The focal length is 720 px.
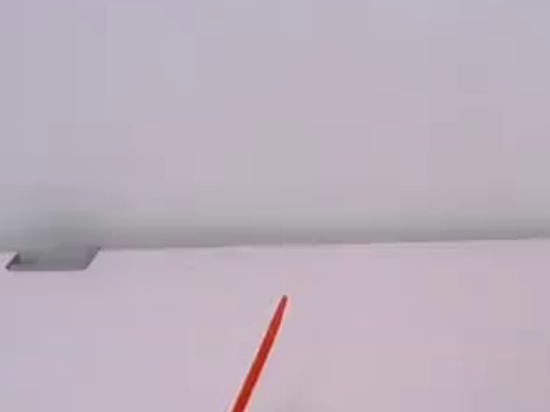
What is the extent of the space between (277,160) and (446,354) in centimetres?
21.6

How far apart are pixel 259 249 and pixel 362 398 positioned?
0.20 m

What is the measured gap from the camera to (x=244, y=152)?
575 mm

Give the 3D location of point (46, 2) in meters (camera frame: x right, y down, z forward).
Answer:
(-0.158, -0.141, 0.546)

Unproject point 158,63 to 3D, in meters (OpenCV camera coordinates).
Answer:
(-0.083, -0.103, 0.554)

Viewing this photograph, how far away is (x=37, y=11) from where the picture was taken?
54.9cm

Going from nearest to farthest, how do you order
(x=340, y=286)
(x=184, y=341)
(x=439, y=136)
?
(x=184, y=341) → (x=340, y=286) → (x=439, y=136)

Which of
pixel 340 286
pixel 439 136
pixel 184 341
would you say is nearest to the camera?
pixel 184 341

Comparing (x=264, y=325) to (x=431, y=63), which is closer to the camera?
(x=264, y=325)

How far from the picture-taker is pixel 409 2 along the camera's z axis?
0.52 metres

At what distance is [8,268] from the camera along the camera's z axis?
0.58 m

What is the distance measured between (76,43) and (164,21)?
67 millimetres

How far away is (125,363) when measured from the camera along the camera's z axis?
457 millimetres

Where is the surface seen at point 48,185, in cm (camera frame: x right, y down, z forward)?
(-17.8, -1.5, 60.5)

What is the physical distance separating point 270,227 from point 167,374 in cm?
18.8

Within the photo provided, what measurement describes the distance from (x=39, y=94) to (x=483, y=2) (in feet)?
1.09

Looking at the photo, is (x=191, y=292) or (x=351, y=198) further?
(x=351, y=198)

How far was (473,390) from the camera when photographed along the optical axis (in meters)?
0.40

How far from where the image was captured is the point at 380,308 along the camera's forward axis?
0.49 m

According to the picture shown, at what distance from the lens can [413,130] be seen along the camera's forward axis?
552mm

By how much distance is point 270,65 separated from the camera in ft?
1.79

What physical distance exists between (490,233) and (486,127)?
9.2cm

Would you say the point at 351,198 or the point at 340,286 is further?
the point at 351,198
